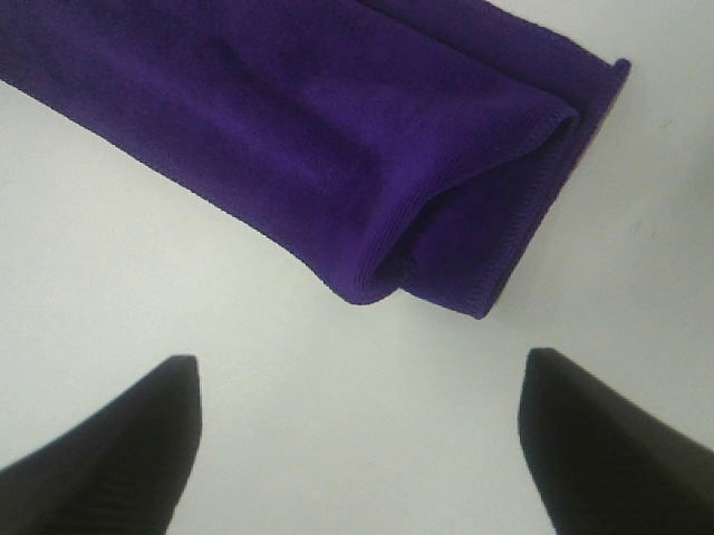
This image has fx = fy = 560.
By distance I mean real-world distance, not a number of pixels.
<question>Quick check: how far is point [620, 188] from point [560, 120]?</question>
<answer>approx. 4.1 cm</answer>
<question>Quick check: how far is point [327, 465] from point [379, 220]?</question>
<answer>approx. 13.1 cm</answer>
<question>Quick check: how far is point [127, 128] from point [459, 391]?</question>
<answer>approx. 19.1 cm</answer>
